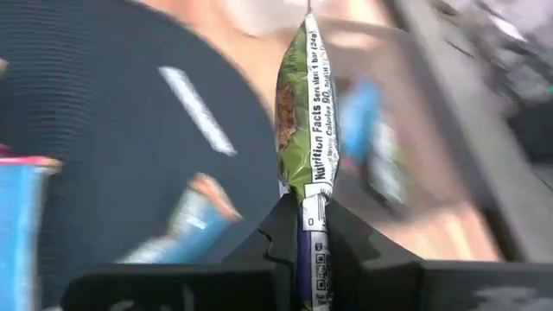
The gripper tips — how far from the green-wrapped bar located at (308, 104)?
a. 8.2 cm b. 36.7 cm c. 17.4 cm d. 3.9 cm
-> d
